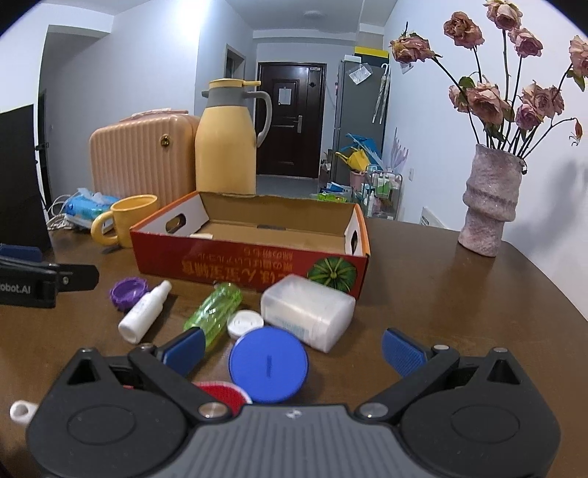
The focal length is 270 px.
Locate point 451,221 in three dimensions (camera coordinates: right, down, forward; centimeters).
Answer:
(72.2, -20.2, 110.5)

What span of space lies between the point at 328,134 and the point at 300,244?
13.990ft

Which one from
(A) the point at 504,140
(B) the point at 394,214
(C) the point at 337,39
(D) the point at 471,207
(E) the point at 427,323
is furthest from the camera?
(C) the point at 337,39

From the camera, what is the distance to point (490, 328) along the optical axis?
11.81 inches

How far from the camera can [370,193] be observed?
2.07 meters

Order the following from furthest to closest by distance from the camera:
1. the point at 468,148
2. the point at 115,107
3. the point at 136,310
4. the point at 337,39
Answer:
the point at 337,39 → the point at 115,107 → the point at 468,148 → the point at 136,310

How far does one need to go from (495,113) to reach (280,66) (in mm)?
4670

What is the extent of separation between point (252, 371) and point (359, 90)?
3102 mm

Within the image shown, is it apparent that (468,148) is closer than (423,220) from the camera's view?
Yes

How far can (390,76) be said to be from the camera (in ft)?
7.55

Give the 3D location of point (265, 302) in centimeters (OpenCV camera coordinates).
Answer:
(-3.0, 3.9, 28.4)

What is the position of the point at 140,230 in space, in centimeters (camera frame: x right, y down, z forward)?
(-22.7, -5.2, 35.7)

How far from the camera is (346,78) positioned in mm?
2426

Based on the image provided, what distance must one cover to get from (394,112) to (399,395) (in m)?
2.79

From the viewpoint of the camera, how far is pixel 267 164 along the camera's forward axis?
14.876ft

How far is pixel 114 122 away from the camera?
2.41 meters

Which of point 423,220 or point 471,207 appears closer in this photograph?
point 471,207

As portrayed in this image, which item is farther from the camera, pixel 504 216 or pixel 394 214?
pixel 394 214

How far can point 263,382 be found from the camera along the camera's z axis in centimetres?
20.1

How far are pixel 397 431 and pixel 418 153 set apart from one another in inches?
74.54

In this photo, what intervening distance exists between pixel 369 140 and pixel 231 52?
235.1cm

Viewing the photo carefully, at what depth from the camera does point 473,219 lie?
1.682ft

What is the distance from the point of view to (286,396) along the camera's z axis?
0.20 meters
